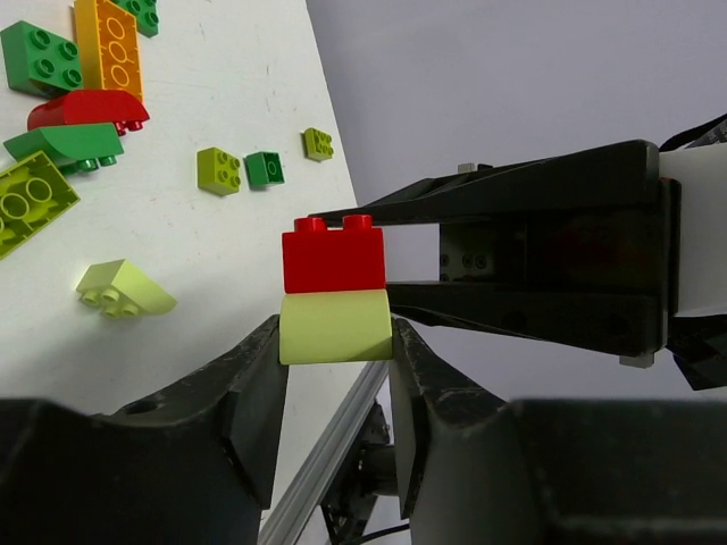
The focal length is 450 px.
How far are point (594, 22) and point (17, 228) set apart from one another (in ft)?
2.21

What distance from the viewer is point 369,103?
69.8 cm

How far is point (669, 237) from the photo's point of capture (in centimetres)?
15.3

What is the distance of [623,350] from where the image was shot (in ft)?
0.49

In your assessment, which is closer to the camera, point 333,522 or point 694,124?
point 333,522

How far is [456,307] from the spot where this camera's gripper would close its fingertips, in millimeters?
49

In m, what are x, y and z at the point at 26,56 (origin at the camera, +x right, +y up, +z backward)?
(-0.178, 0.119, -0.239)

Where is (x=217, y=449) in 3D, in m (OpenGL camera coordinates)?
(-0.022, -0.028, -0.072)

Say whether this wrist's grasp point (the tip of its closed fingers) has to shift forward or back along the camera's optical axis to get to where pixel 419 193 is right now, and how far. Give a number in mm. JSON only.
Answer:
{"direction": "forward", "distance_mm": 62}

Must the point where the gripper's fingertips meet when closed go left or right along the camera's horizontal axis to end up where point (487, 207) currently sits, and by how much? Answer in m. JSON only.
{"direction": "right", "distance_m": 0.055}

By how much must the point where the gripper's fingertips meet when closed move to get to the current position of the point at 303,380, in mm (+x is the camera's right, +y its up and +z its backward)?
(-51, -98, -343)

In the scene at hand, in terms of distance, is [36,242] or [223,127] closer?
[36,242]

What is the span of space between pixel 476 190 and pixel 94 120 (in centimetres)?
22.6

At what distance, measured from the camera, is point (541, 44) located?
604 millimetres

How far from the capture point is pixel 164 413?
0.07 meters

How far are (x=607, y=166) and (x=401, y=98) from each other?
0.58m

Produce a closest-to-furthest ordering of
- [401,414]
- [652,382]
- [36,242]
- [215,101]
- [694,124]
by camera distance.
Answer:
[401,414]
[36,242]
[215,101]
[694,124]
[652,382]

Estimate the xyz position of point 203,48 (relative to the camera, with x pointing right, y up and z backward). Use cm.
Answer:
(-13.9, 21.0, -40.5)

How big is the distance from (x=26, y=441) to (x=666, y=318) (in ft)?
0.58

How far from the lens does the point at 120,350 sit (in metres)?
0.29

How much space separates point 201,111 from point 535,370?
657 mm

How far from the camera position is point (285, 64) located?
546 millimetres

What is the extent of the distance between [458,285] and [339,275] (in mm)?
56

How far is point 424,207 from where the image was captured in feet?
0.56

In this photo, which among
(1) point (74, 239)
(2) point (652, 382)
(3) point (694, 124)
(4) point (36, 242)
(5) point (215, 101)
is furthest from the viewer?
(2) point (652, 382)

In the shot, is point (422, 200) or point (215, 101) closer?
point (422, 200)

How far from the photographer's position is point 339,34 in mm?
678
